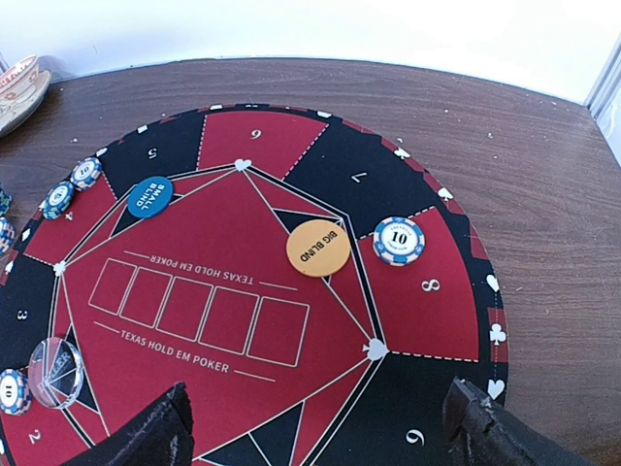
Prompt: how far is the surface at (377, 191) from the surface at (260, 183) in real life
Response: 10.5 centimeters

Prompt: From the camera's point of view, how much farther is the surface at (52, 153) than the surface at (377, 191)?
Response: 5.8 centimeters

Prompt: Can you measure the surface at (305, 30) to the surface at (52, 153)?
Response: 39.1 centimeters

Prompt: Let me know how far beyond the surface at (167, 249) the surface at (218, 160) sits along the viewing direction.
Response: 5.2 centimeters

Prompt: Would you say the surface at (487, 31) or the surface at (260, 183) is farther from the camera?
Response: the surface at (487, 31)

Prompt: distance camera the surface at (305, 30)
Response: 40.4 centimeters

